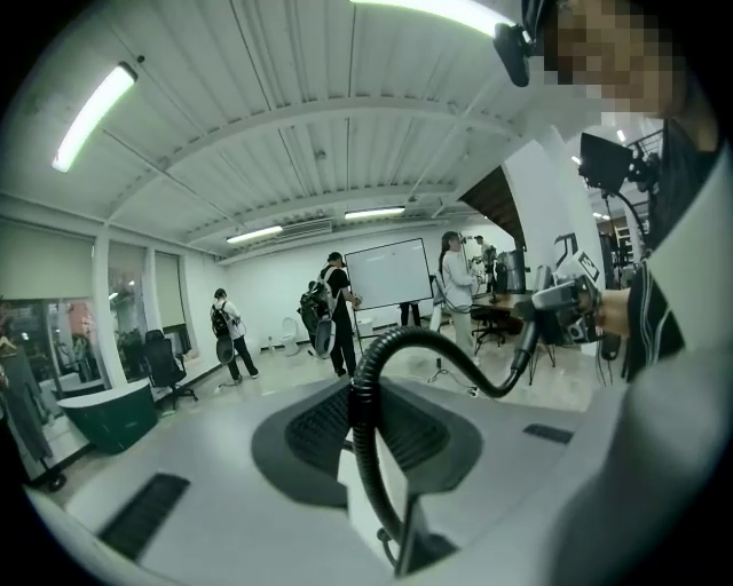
Could you estimate how far point (392, 293) is from the camera? 2.40 meters.
Give the depth of point (467, 234) relative to the camera. 4.12 meters.
Tell me: point (268, 356) or point (293, 364), which is nearer the camera? Point (293, 364).
Report the depth value at point (368, 143). 1.66 meters.
Which would the camera see as farther away: point (446, 191) or point (406, 150)? Point (446, 191).
